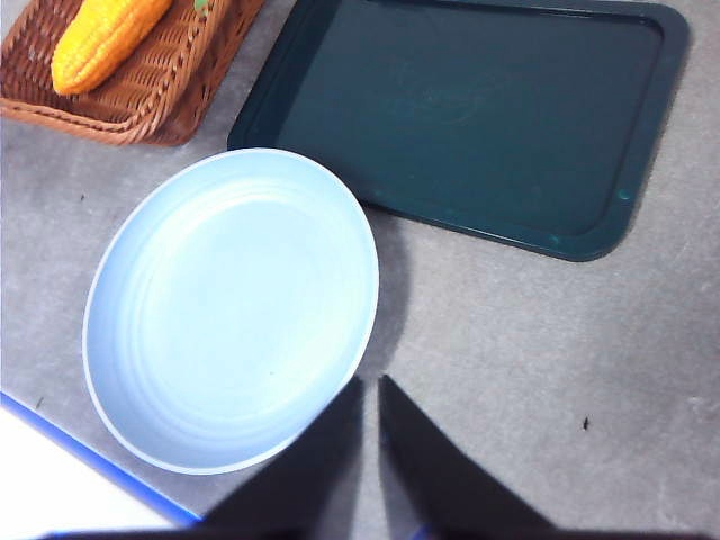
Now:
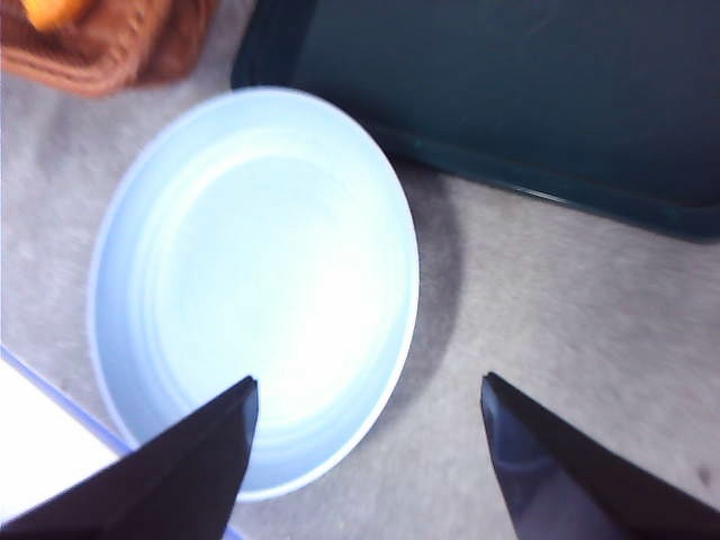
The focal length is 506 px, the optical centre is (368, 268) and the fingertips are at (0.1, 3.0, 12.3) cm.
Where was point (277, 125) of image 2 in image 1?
[267, 176]
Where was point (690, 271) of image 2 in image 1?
[570, 280]
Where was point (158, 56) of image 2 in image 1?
[170, 119]
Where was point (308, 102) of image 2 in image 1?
[296, 159]
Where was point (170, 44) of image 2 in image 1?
[180, 112]
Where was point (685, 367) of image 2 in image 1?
[569, 347]
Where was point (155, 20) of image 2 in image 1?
[176, 89]
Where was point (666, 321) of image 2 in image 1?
[555, 315]
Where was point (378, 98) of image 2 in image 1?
[349, 161]
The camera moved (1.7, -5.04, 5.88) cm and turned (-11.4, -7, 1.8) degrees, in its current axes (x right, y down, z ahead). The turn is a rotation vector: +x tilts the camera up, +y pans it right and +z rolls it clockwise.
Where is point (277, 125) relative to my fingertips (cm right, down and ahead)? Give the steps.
Match in image 1: (267, 176)
Lens distortion: small
With the camera's turn undone = (267, 176) rotated by (11.4, 7, -1.8) degrees = (322, 72)
Disparity in y = 72 - 125 = -53 px
Pixels from centre = 72 - 268 = -196 px
Depth = (focal length × move down - pixels from centre × move ahead) / disparity = (506 × (-5.04) - (-196) × 5.88) / (-53) = (-2550.24 - (-1152.48)) / (-53) = -1397.76 / (-53) = 26.4 cm
Right of the camera = (x - centre x) × depth / focal length = (277 - 368) × 26.4 / 506 = -4.7 cm
Down from the camera = (y - centre y) × depth / focal length = (125 - 268) × 26.4 / 506 = -7.5 cm
Offset = (right, down, depth) - fingertips = (-4.7, -7.5, 26.4) - (0.1, 3.0, 12.3) = (-4.8, -10.5, 14.1) cm
Between the fingers? no
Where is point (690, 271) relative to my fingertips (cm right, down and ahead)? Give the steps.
Match in image 1: (570, 280)
Lens distortion: small
With the camera's turn undone = (570, 280) rotated by (11.4, 7, -1.8) degrees = (649, 168)
Disparity in y = 168 - 271 = -103 px
Pixels from centre = 168 - 268 = -100 px
Depth = (focal length × move down - pixels from centre × move ahead) / disparity = (506 × (-5.04) - (-100) × 5.88) / (-103) = (-2550.24 - (-588)) / (-103) = -1962.24 / (-103) = 19.1 cm
Right of the camera = (x - centre x) × depth / focal length = (690 - 368) × 19.1 / 506 = 12.2 cm
Down from the camera = (y - centre y) × depth / focal length = (271 - 268) × 19.1 / 506 = 0.1 cm
Offset = (right, down, depth) - fingertips = (12.2, 0.1, 19.1) - (0.1, 3.0, 12.3) = (12.1, -2.9, 6.8) cm
Between the fingers? no
